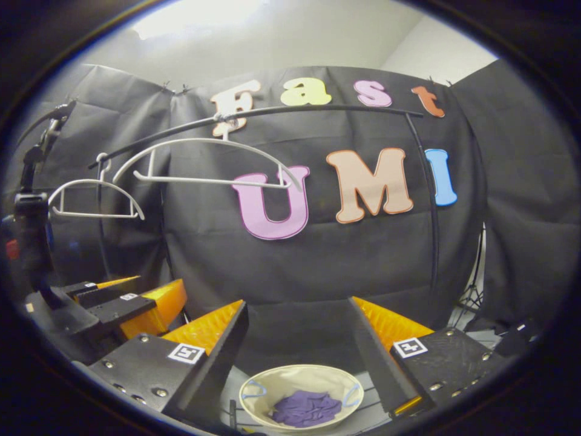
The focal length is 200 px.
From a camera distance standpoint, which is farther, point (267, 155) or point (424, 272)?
point (424, 272)

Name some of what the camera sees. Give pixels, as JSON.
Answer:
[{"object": "purple clothes", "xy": [305, 407]}, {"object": "laundry hamper", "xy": [292, 380]}]

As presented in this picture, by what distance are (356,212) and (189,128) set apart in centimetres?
62.1

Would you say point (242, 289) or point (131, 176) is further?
point (242, 289)

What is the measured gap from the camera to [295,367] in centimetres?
37.2

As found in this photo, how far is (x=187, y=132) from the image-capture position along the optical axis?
0.76 m

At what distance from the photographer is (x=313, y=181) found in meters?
0.71

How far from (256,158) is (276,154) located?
3.37 inches

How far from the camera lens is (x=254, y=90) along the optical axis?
2.517ft

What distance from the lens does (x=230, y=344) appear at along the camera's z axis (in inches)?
3.43

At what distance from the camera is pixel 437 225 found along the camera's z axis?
1.223 feet

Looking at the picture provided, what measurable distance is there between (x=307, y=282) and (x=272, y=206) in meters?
0.35

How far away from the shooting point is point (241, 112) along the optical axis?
1.181ft

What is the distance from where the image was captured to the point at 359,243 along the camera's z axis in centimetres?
68.9

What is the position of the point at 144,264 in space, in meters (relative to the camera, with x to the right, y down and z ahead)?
(-0.516, 0.183, 0.520)

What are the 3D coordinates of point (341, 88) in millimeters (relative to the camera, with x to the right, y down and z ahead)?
(255, -753, 747)

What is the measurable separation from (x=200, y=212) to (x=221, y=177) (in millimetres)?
180

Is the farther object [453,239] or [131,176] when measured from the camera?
[453,239]
